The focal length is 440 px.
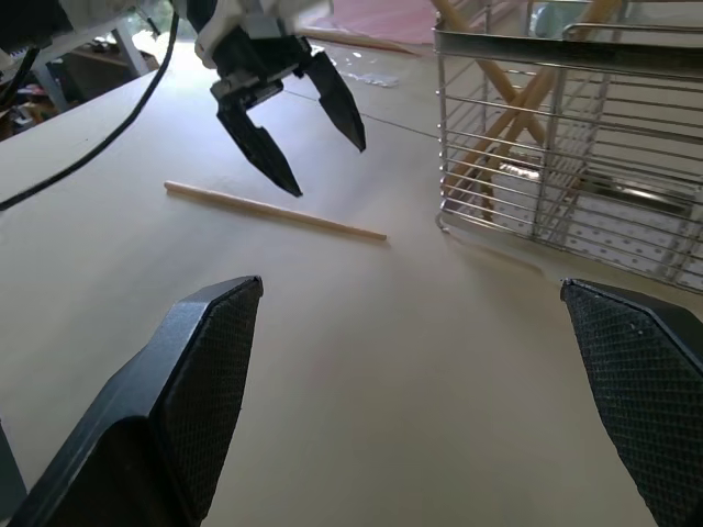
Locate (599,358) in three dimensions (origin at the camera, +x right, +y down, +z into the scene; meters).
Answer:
(0.050, 0.019, 0.085)

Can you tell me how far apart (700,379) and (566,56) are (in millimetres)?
162

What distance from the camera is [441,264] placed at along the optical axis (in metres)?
0.29

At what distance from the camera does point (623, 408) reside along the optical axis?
0.252ft

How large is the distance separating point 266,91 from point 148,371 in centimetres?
26.0

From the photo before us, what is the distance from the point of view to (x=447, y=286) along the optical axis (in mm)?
275

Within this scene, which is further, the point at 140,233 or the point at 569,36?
the point at 140,233

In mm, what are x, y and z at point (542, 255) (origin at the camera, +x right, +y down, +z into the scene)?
(126, -5, 277)

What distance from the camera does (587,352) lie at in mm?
91

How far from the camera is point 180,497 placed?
0.203 feet

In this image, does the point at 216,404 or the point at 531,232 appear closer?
the point at 216,404

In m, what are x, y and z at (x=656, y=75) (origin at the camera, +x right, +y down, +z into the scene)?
(0.120, -0.073, 0.166)

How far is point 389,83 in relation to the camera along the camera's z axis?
494mm

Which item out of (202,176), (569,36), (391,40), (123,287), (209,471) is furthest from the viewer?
(391,40)

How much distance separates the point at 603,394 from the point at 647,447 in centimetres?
1.4

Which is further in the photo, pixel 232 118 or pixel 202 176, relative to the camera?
pixel 202 176

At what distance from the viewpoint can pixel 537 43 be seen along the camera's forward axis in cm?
18.2

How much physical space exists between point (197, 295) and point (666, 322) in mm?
83

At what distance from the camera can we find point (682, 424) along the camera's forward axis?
63mm

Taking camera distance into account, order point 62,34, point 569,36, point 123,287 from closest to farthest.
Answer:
point 569,36 < point 62,34 < point 123,287

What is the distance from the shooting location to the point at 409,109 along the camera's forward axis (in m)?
0.44

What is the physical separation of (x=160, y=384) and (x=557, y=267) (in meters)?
0.26

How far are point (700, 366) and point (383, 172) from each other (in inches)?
12.82
